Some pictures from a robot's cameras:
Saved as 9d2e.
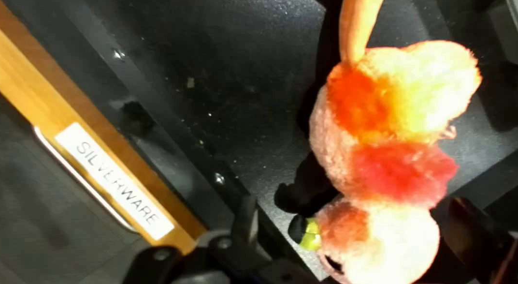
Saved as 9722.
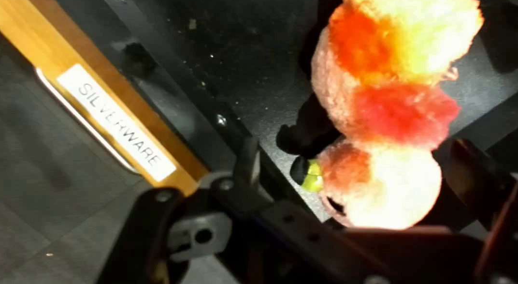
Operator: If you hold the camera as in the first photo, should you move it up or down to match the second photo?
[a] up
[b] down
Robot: [b]
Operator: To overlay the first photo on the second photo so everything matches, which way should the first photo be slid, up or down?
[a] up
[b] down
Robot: [a]
